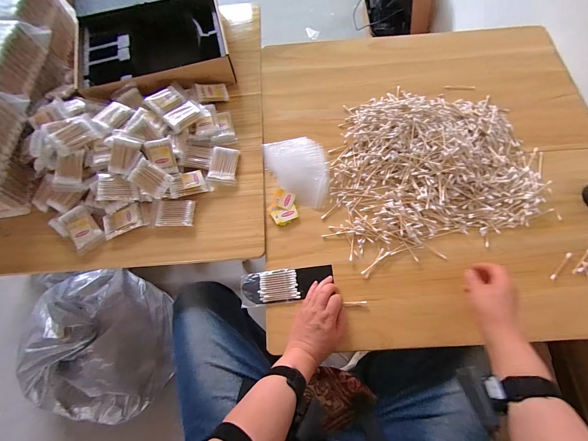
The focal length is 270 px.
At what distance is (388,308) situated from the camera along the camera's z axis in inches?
19.89

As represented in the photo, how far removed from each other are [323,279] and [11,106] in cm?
76.3

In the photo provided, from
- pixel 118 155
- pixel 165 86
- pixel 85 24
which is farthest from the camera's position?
pixel 85 24

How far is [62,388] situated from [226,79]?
1046 mm

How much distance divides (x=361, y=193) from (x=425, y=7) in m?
1.182

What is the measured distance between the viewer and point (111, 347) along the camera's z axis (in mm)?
801

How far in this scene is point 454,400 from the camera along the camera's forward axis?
449 mm

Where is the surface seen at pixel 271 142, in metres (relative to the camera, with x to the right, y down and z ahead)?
(-0.054, -0.187, 0.645)

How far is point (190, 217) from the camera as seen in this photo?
0.574 metres

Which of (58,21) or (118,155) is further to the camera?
(58,21)

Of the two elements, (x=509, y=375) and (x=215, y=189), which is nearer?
(x=509, y=375)

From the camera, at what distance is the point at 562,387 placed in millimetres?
631

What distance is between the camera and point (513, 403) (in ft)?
1.091

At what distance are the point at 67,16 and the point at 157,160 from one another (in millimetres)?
586

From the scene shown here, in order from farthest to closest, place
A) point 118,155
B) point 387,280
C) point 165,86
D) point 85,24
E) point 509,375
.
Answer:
point 85,24 > point 165,86 > point 118,155 > point 387,280 > point 509,375

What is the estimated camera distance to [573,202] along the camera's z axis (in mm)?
583

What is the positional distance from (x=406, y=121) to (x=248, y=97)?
39.3 cm

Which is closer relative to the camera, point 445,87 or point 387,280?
point 387,280

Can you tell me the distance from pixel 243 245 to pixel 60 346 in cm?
71.3

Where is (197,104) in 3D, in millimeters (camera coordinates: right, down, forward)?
(-226, -273, 633)

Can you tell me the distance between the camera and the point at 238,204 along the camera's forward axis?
0.595m

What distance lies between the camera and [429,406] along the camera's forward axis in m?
0.456

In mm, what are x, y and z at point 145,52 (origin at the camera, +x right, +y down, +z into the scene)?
(-377, -426, 683)
